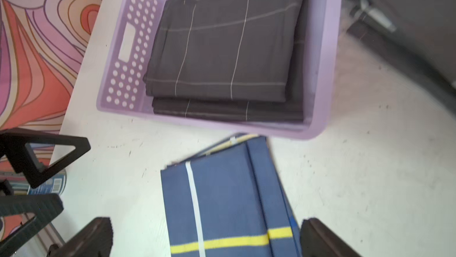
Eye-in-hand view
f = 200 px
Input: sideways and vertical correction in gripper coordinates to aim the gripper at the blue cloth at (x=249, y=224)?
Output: You'd move 4.6 cm to the right and 13.1 cm down.
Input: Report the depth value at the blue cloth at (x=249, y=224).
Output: Roughly 24.3 cm from the viewpoint.
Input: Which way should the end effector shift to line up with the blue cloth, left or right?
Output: Pretty sure it's right.
